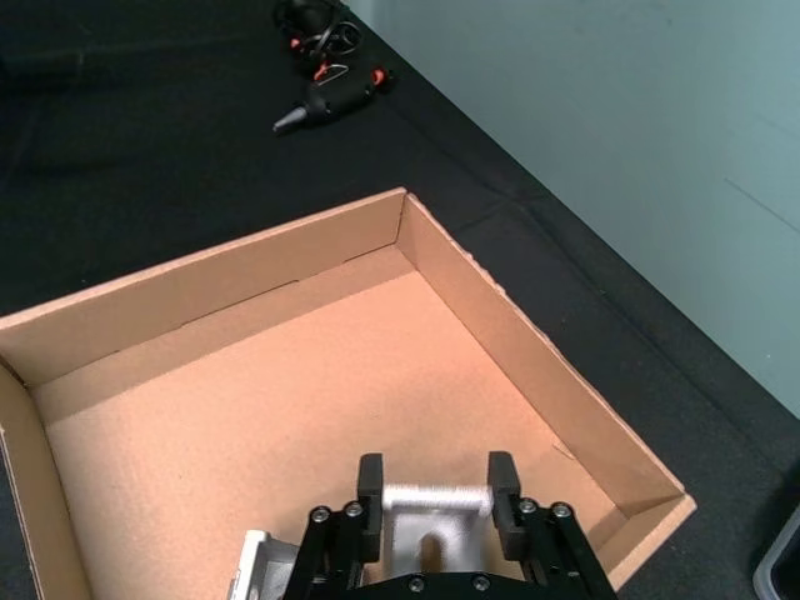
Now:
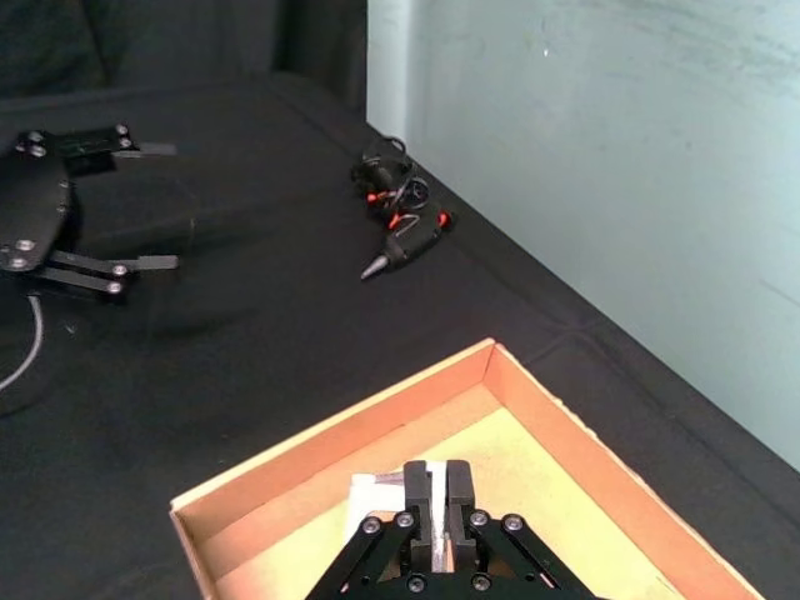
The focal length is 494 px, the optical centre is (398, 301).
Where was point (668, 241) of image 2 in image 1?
[636, 138]
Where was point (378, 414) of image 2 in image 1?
[259, 259]
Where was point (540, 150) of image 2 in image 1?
[512, 34]
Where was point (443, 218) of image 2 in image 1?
[379, 75]
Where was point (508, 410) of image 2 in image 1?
[420, 274]
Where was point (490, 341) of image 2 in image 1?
[401, 190]
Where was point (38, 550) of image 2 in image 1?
out of view
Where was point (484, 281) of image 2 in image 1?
[417, 146]
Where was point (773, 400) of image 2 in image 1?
[722, 309]
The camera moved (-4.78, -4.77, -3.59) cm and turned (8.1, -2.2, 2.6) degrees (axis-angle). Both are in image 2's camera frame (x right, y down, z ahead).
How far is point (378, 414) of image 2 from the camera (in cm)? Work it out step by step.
Match in image 1: (259, 259)
Lens distortion: small
Corrected for the turn = (259, 259) rotated by (-8.1, 2.2, -2.6) degrees = (279, 335)
Shift in x = 279 - 378 = -99 px
Pixels from centre = 279 - 398 = -119 px
Depth = (focal length * move right - pixels from centre * move ahead) / shift = (494 * (-4.78) - (-119) * (-3.59)) / (-99) = (-2361.32 - 427.21) / (-99) = -2788.53 / (-99) = 28.2 cm
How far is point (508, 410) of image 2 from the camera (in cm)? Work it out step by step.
Match in image 1: (420, 274)
Lens distortion: small
Corrected for the turn = (420, 274) rotated by (-8.1, 2.2, -2.6) degrees = (439, 343)
Shift in x = 439 - 508 = -69 px
Pixels from centre = 439 - 398 = 41 px
Depth = (focal length * move right - pixels from centre * move ahead) / shift = (494 * (-4.78) - 41 * (-3.59)) / (-69) = (-2361.32 - (-147.19)) / (-69) = -2214.13 / (-69) = 32.1 cm
